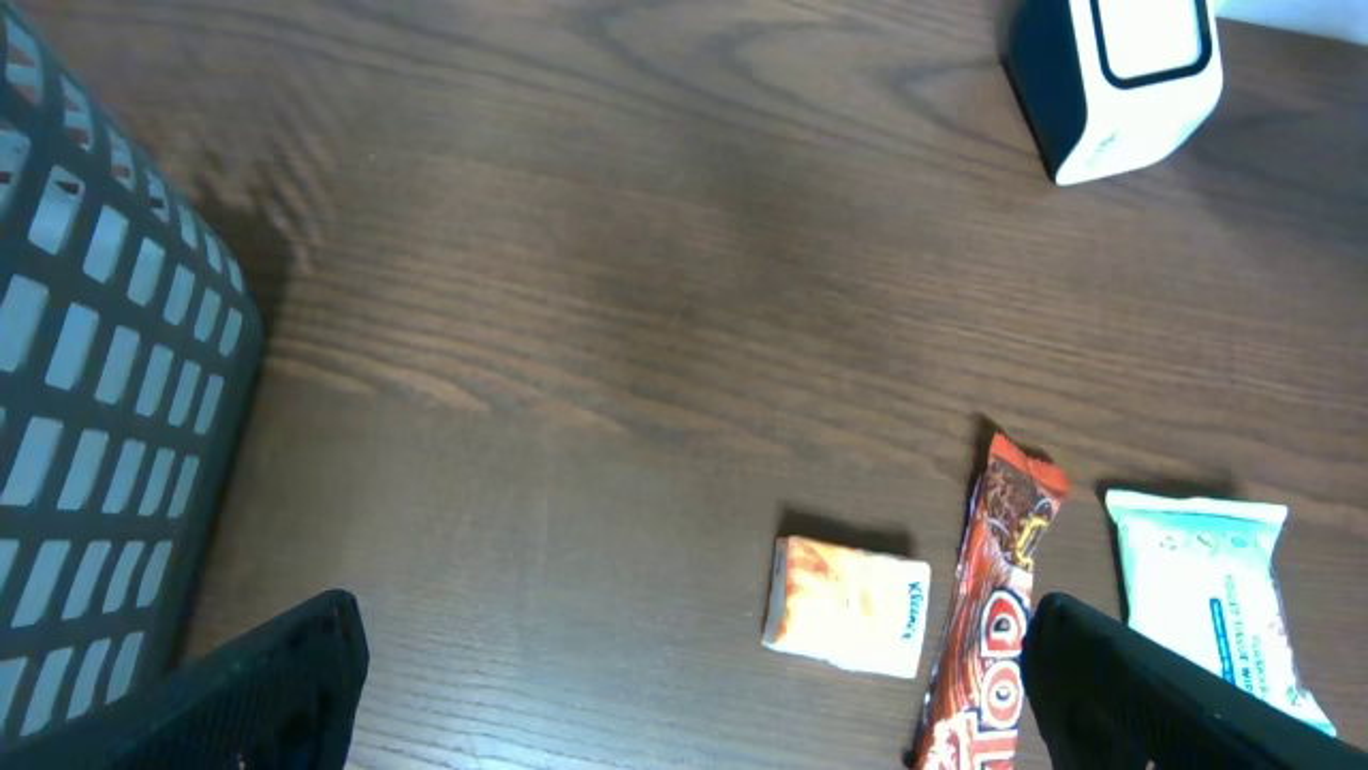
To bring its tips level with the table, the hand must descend 266 mm.
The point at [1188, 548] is 27 mm above the table.
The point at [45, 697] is 96 mm above the table.
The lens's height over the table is 367 mm.
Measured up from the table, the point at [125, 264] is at 132 mm.
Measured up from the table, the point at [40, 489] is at 135 mm.
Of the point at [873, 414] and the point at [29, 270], the point at [873, 414] is lower.
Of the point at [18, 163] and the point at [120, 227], the point at [18, 163] is higher.
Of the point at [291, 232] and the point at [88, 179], the point at [88, 179] is higher.
